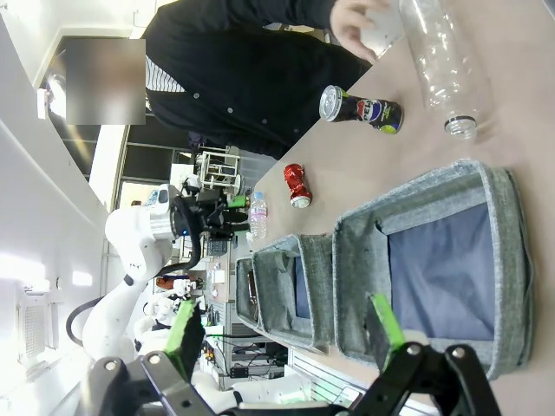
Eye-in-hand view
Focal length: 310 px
The straight-line distance between the black can located at (360,109) and the point at (230,395) is 899 millimeters.
From the camera, the black can located at (360,109) is more distant than the point at (434,316) by 74 millimeters.
The distance from the camera to the point at (186,16) is 644 millimeters.
The estimated depth of the point at (399,143) from the camera is 474 millimeters.
Relative to the camera, the point at (99,13) sits at a depth of 3444 millimeters.
In the depth comparison of the point at (230,395) and the point at (501,125), the closer one is the point at (501,125).
Judging by eye, the point at (290,135) is 907 millimeters from the camera.
